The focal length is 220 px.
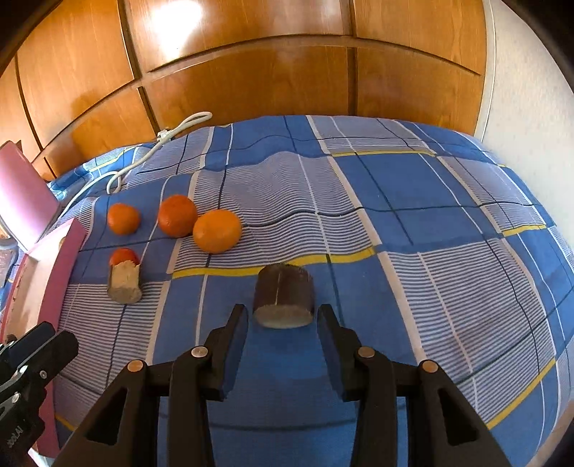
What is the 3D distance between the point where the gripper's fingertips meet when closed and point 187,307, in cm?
7.1

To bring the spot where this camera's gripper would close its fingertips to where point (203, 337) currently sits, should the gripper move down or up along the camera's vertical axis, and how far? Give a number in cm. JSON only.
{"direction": "down", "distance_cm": 2.0}

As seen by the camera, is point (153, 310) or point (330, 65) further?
point (330, 65)

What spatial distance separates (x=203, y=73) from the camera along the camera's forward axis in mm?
277

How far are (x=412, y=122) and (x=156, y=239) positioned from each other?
1.557 feet

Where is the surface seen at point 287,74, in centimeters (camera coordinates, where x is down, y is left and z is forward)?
(-31.0, -1.1, 29.7)

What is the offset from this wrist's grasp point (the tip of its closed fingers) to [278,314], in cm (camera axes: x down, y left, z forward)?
(-0.5, 0.3, -2.2)

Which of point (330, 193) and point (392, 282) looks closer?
point (392, 282)

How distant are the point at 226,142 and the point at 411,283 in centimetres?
30.8

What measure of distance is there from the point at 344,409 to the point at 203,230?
0.155 meters

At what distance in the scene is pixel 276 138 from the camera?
0.929ft

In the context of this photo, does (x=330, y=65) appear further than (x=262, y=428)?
Yes

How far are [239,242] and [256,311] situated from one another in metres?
0.083

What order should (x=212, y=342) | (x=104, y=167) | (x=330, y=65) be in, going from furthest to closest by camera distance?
(x=104, y=167), (x=330, y=65), (x=212, y=342)

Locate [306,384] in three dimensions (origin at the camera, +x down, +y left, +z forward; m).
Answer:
(0.074, -0.014, 0.105)

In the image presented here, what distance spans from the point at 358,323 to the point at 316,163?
0.186 m

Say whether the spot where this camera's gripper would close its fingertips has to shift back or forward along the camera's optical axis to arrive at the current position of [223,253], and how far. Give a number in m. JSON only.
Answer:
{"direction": "forward", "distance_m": 0.046}

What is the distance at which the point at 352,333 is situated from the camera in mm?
88

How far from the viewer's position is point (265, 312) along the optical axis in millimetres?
109

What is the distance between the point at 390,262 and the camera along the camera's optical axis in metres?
0.147

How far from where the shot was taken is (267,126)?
12.30 inches

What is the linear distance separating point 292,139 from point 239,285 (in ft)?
0.740

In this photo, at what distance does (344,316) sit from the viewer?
130mm

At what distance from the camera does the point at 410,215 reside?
179 millimetres

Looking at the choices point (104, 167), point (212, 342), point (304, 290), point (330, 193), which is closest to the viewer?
point (212, 342)

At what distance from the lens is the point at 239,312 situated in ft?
0.349

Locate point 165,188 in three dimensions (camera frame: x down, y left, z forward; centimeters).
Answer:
(-7.7, 14.2, 23.7)
